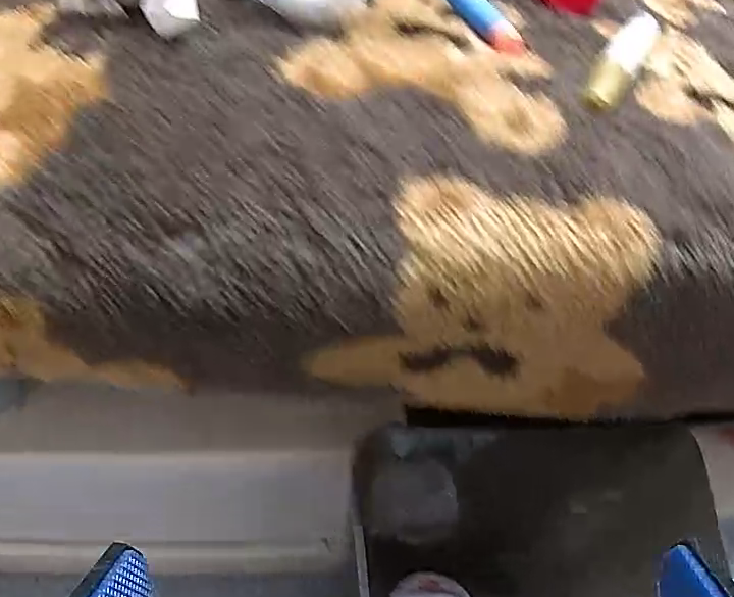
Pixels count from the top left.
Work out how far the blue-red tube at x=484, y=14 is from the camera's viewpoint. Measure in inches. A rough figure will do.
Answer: about 9 in
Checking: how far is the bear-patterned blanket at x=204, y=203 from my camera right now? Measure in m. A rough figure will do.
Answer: about 0.16 m
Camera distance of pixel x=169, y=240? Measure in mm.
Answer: about 157 mm
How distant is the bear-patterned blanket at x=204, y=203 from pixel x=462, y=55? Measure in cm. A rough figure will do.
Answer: about 12 cm
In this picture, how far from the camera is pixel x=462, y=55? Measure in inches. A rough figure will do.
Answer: about 9 in
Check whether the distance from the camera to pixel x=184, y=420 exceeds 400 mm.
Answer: no
